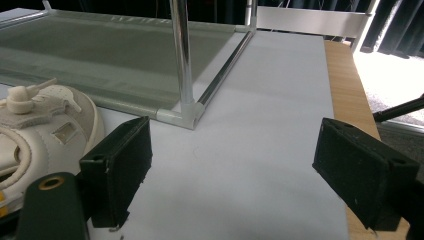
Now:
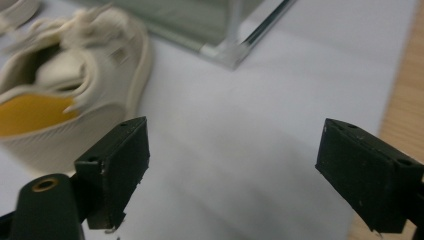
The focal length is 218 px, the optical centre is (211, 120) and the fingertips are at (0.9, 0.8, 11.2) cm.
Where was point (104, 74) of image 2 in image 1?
[46, 155]
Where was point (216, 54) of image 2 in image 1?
[173, 116]
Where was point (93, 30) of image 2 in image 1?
[32, 107]
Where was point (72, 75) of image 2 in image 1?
[4, 161]
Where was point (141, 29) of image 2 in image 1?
[92, 101]
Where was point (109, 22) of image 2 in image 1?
[52, 98]
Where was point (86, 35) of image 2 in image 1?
[23, 113]
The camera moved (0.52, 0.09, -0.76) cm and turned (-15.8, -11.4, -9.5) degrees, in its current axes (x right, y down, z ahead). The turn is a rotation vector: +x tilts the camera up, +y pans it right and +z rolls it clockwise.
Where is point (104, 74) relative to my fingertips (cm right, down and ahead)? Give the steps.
Match in image 1: (46, 155)
Lens distortion: small
Without the rotation = (46, 155) rotated by (15.8, 11.4, 9.5) degrees = (106, 73)
Disparity in x = 106 − 104 = 2 px, too small to triangulate
Estimated depth ≈ 12.3 cm
Right of the camera = (x − centre x) × depth / focal length = (104 − 211) × 12.3 / 218 = -6.0 cm
Down from the camera = (y − centre y) × depth / focal length = (74 − 120) × 12.3 / 218 = -2.6 cm
From the fingertips = (right, down, depth) − fingertips = (-6.0, -2.6, 12.3) − (0.9, 0.8, 11.2) = (-6.9, -3.4, 1.1) cm
Is that point where the fingertips would close? no
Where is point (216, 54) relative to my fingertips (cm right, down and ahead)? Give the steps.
Match in image 1: (173, 116)
Lens distortion: small
Without the rotation = (173, 116) rotated by (15.8, 11.4, 9.5) degrees = (222, 52)
Disparity in x = 222 − 216 = 6 px, too small to triangulate
Estimated depth ≈ 18.9 cm
Right of the camera = (x − centre x) × depth / focal length = (216 − 211) × 18.9 / 218 = 0.4 cm
Down from the camera = (y − centre y) × depth / focal length = (54 − 120) × 18.9 / 218 = -5.7 cm
From the fingertips = (right, down, depth) − fingertips = (0.4, -5.7, 18.9) − (0.9, 0.8, 11.2) = (-0.5, -6.5, 7.7) cm
Is that point where the fingertips would close? no
